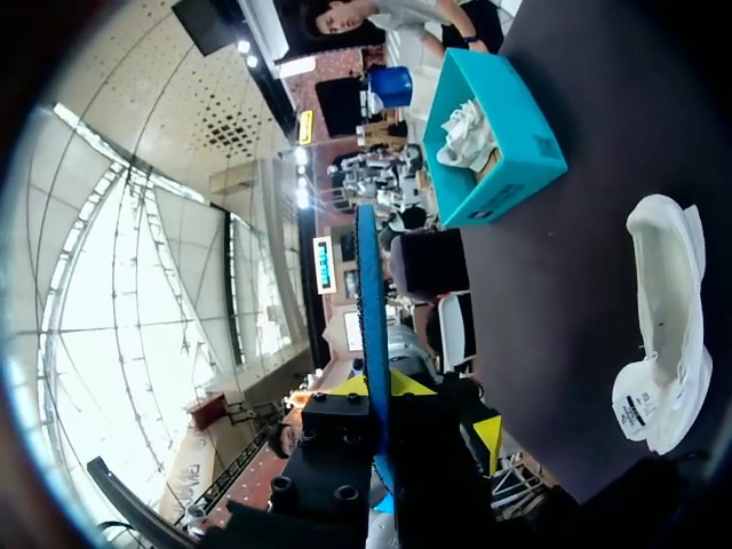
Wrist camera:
### Quick one: the teal box at pixel (503, 137) nearer the lens than the spot at (279, 87)?
Yes.

### How far does the spot at (238, 452) lie from the point of view of this shot, in meters?
Around 3.70 meters.

### Could you check if the spot at (335, 130) is closer to the camera than 4 meters?
No.

